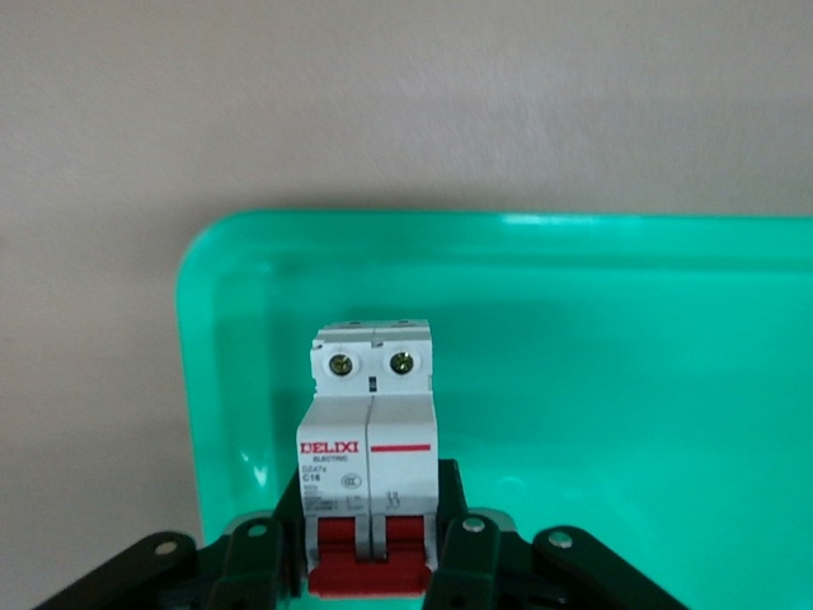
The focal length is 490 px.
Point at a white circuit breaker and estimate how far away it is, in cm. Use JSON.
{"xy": [371, 421], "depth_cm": 12.6}
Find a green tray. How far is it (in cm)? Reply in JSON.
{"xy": [610, 357], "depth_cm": 20.9}
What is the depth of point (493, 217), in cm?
18.0
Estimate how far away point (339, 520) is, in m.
0.125
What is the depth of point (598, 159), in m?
0.189
